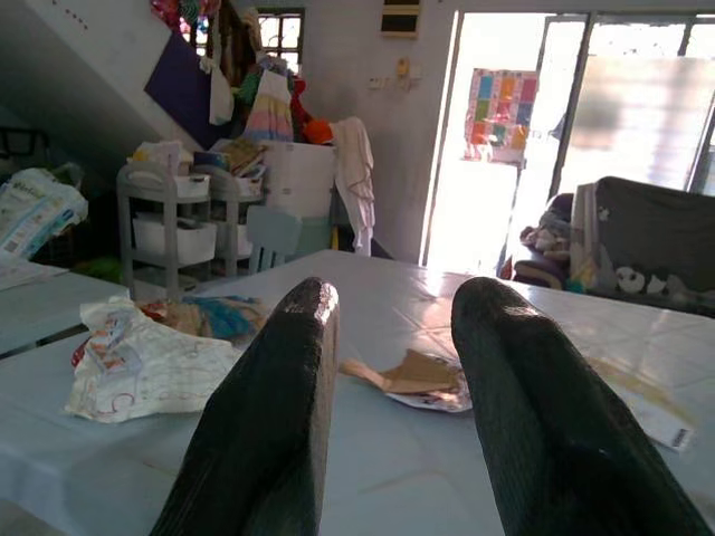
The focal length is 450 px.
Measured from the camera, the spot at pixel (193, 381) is 34.1cm away.
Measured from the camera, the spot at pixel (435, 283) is 81.8cm away.
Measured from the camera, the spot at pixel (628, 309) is 82.5cm away.
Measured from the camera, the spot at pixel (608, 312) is 79.6cm away.
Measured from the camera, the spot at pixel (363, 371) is 40.3cm away.
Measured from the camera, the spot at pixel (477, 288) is 9.1cm away.
